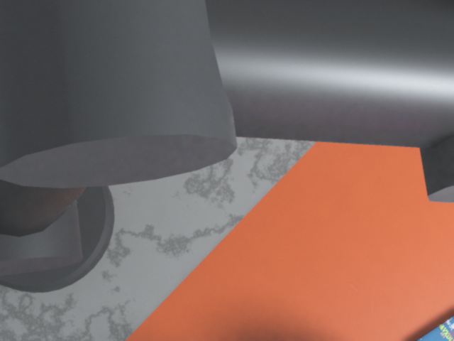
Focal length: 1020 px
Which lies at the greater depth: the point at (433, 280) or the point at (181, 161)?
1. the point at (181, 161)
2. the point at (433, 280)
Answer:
2. the point at (433, 280)
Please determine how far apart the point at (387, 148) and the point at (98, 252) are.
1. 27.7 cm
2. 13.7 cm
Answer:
1. 27.7 cm
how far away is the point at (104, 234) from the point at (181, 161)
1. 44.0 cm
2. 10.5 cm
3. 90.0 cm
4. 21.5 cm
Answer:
1. 44.0 cm
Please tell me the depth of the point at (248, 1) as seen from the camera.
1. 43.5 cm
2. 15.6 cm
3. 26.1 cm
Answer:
1. 43.5 cm
